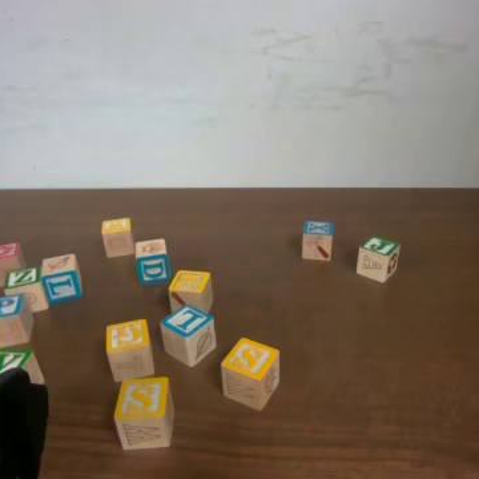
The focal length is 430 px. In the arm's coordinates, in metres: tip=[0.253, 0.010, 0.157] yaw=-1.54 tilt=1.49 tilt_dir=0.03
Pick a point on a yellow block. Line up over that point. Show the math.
Yellow block: pixel (252, 357)
Spot straight below the gripper: below the image
Offset right in the image ~ -0.002 m
Offset up in the image ~ 0.152 m
Image right, in the arm's axes = (cos(yaw), sin(yaw)) = (cos(-1.54), sin(-1.54)) = (0.031, -1.000)
Image up, in the arm's axes = (-sin(yaw), cos(yaw)) = (1.000, 0.031)
Move = offset right * image right + offset up * image up = -0.002 * (0.031, -1.000) + 0.152 * (1.000, 0.031) = (0.152, 0.007) m
New position = tip + move = (0.253, 0.010) + (0.152, 0.007) = (0.405, 0.017) m
Length of the move = sqrt(0.152**2 + 0.007**2) = 0.152 m
Lined up before moving (within 0.02 m)? 0.152 >= 0.02, so no
